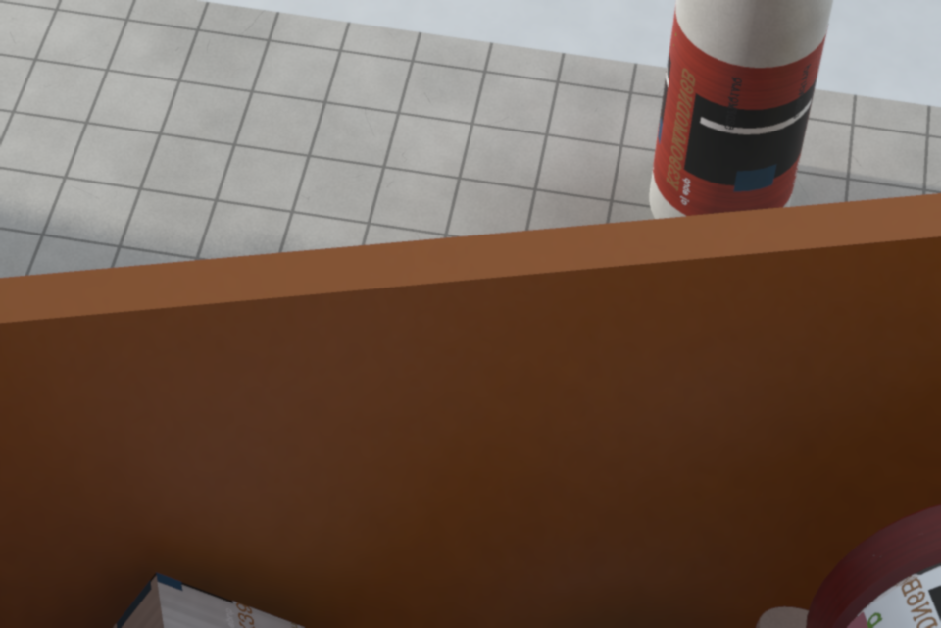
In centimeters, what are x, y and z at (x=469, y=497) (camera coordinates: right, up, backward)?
(0.0, -4.6, -55.6)

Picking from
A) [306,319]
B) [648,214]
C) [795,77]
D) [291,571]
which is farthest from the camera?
[648,214]

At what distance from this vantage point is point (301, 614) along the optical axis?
58.7 centimetres

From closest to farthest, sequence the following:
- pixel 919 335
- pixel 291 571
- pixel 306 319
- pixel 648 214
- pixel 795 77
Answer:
1. pixel 306 319
2. pixel 919 335
3. pixel 291 571
4. pixel 795 77
5. pixel 648 214

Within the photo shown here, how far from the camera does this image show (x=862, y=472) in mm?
573

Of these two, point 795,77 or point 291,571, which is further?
point 795,77

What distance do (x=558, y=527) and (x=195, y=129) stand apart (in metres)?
0.302

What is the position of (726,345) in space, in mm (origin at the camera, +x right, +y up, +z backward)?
(60, -7, -522)

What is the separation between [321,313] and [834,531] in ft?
0.576

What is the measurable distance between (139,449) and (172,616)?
45 millimetres

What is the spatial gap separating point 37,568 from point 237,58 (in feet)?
1.088

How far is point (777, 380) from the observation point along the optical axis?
0.536 m

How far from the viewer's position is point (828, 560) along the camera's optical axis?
60.5cm

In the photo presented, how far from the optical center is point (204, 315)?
1.594ft

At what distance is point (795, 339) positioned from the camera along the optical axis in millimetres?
524

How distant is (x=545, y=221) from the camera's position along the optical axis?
79.5cm

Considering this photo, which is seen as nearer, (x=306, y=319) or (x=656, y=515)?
(x=306, y=319)

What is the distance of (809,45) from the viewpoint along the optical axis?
71.7 centimetres

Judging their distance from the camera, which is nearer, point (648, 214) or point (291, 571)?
point (291, 571)

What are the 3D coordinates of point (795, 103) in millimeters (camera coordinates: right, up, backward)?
(108, 70, -737)

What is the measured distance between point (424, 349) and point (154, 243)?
29.6 centimetres

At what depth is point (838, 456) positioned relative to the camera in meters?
0.566

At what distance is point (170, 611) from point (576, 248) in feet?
0.447
